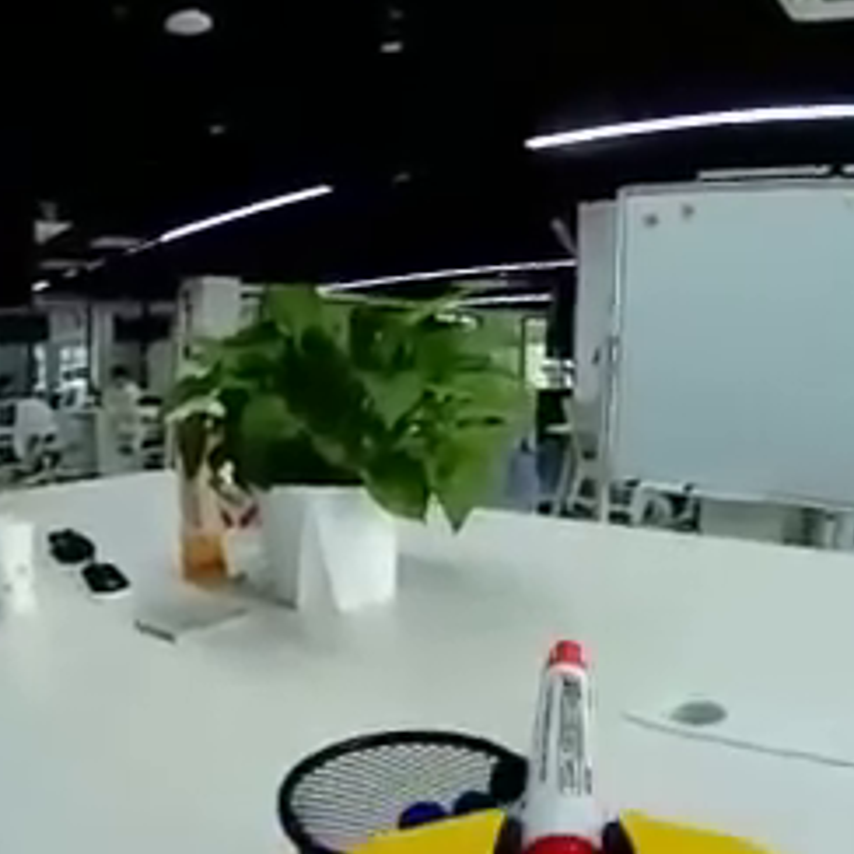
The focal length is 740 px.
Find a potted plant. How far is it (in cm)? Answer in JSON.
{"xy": [365, 411], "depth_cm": 64.8}
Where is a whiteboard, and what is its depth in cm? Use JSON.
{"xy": [803, 323], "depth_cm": 122.8}
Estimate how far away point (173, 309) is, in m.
5.158
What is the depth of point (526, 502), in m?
4.730
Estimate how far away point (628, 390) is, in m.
1.426
